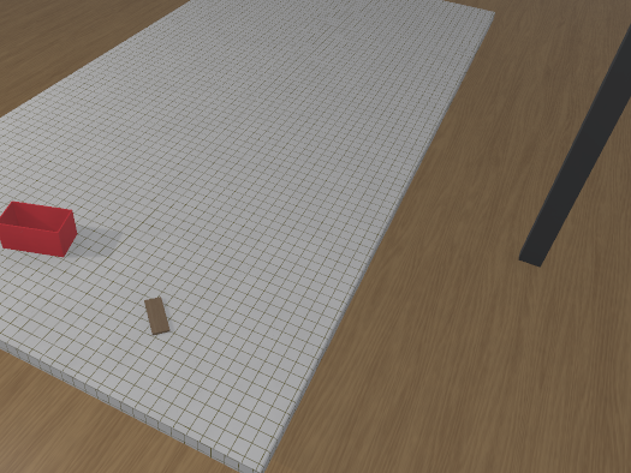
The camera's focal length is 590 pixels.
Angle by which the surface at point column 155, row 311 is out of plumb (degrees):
90 deg
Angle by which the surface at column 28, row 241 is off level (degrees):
90 deg
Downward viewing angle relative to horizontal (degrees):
42 deg
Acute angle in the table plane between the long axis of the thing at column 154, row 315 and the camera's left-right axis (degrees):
68 deg
